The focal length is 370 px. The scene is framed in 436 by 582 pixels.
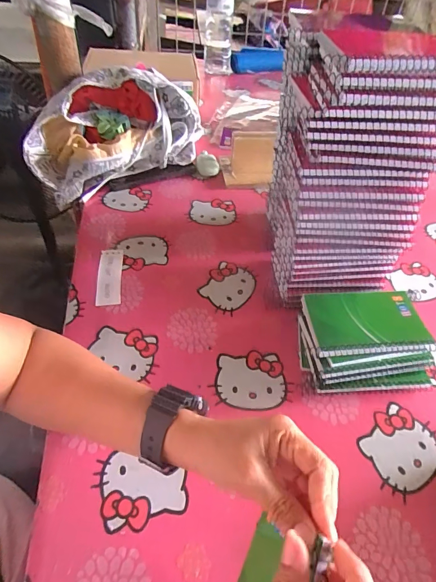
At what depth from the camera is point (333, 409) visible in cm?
40.3

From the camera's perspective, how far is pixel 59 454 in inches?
14.01

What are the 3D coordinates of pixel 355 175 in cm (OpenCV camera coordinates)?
(13.8, -11.6, 37.1)

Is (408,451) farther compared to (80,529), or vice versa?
(408,451)

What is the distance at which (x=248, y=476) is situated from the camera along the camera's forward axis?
24.4 cm

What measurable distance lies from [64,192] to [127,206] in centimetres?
10.5

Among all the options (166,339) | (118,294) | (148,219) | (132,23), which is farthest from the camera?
(132,23)

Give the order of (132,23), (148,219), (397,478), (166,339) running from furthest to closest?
(132,23) > (148,219) > (166,339) > (397,478)

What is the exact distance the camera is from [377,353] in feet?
1.323

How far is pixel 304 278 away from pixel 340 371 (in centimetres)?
12.3

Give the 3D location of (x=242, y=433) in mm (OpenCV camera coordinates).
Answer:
(18, 102, 265)

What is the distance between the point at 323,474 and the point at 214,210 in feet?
1.568

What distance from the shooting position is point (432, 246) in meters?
0.604

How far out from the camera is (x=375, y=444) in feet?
1.244

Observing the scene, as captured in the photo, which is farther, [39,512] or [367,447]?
[367,447]

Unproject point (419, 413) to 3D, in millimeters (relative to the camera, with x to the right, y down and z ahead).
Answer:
(220, 133, 403)

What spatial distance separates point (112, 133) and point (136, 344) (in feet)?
1.383

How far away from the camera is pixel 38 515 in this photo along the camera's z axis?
32.2 centimetres

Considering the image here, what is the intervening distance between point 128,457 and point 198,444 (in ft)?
0.399

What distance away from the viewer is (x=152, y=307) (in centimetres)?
47.9

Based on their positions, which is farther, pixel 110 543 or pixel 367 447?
pixel 367 447

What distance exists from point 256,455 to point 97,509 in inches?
6.90

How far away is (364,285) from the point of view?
0.479 m
